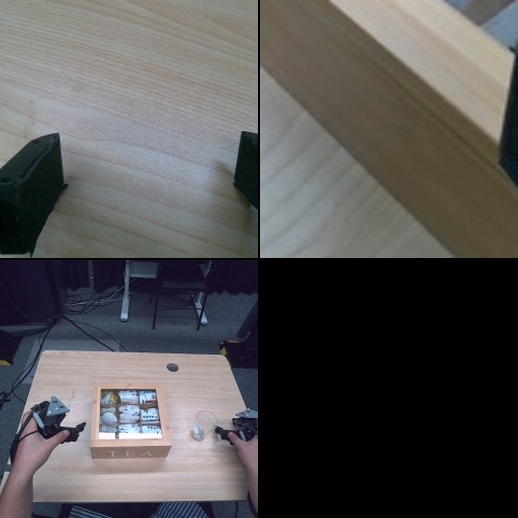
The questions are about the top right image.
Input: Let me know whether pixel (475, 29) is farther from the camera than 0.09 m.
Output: Yes
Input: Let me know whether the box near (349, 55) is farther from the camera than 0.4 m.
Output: No
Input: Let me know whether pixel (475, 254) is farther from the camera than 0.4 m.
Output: No
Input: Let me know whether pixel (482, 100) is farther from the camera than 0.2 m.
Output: No
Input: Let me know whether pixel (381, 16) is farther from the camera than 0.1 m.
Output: Yes
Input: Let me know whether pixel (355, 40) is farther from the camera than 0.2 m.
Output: No
